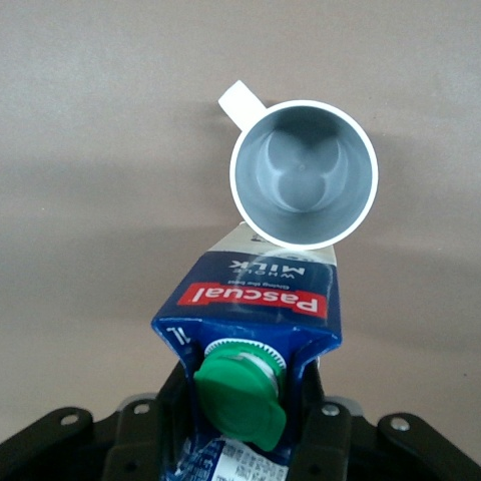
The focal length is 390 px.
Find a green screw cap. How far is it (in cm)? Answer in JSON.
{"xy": [238, 378], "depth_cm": 12.6}
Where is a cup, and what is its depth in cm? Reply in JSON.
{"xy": [303, 159], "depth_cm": 30.1}
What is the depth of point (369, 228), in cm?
31.4
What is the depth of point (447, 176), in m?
0.299
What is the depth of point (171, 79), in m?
0.297
